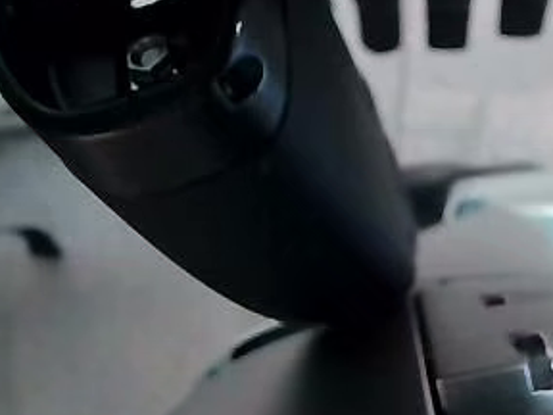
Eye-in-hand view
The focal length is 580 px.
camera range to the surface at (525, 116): 0.453 m
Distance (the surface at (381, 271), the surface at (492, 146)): 0.418 m
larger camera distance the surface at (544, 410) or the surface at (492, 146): the surface at (492, 146)
